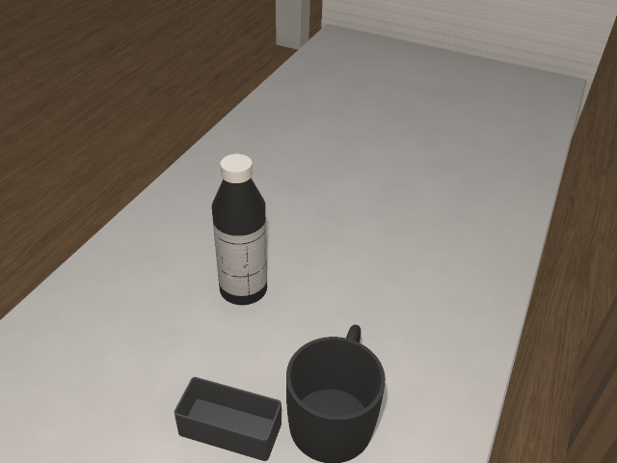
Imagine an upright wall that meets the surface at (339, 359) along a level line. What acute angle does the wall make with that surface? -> 1 degree
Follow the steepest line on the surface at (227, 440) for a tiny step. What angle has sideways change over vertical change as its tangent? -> 0 degrees
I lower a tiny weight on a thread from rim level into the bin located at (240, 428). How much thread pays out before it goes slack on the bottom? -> 1.3 inches
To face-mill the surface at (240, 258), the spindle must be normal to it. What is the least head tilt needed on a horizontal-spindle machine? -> 0 degrees
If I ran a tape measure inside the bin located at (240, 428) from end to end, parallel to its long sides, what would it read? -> 3.3 inches
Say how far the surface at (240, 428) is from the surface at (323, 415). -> 4.3 inches
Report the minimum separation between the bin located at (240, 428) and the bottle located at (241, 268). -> 4.8 inches
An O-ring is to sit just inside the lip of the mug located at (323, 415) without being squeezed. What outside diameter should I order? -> 3.1 inches
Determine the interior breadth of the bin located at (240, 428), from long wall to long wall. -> 1.5 inches
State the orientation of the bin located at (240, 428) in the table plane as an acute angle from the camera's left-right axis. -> 17 degrees
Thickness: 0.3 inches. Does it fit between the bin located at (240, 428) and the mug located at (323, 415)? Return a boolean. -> false
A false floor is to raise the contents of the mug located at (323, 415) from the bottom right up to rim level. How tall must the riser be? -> 2.8 inches
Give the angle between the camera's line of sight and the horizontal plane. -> 41 degrees
